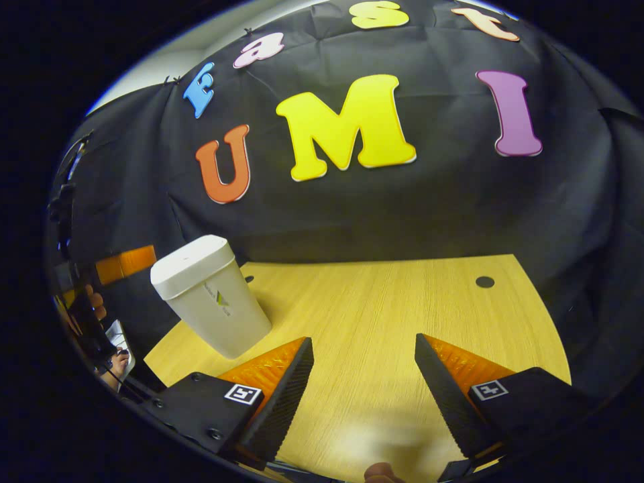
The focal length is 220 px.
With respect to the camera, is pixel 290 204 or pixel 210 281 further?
pixel 290 204

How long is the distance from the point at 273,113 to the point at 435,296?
0.727m

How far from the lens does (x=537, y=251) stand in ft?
1.201

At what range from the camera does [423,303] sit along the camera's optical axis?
0.422 m

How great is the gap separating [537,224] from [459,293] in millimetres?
315

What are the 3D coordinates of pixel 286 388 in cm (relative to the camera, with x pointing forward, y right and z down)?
(8.5, -2.3, 8.4)

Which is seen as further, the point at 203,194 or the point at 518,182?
the point at 203,194

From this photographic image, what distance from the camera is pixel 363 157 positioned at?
18.93 inches

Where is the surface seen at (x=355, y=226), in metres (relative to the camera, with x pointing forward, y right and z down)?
(0.580, 0.090, -0.047)

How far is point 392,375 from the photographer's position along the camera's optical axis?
289 mm

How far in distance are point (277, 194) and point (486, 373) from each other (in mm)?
651

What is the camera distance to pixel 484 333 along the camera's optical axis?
284 millimetres

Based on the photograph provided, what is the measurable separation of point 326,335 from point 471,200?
49.2cm

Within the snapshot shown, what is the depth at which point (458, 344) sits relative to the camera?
0.293 m

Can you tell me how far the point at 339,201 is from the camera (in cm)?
56.2

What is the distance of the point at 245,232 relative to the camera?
74.3 centimetres

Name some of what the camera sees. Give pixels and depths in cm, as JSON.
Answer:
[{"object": "table", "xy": [388, 302], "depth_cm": 46.5}, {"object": "bin", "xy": [221, 315], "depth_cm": 38.8}]

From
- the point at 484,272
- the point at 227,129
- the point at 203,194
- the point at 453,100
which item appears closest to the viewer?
the point at 453,100
